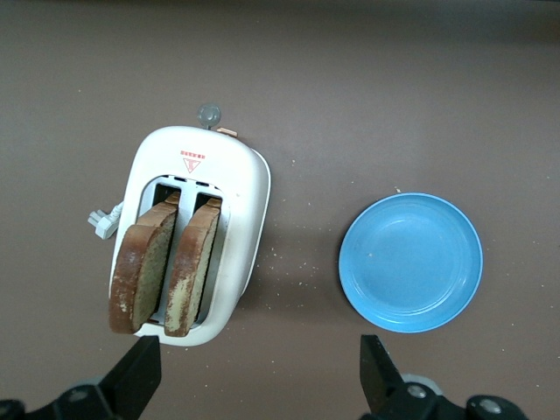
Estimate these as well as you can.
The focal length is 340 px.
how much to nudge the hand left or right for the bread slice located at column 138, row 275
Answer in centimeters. Left by 10.1 cm.
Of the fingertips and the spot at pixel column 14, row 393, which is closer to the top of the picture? The fingertips.
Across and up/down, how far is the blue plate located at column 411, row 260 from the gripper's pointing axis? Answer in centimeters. Right by 19.4 cm, down by 3.2 cm.
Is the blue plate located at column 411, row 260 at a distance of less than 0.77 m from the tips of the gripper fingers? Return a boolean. True
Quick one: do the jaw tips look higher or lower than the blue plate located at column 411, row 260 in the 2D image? Lower.
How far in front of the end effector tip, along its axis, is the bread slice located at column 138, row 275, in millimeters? 97 mm.
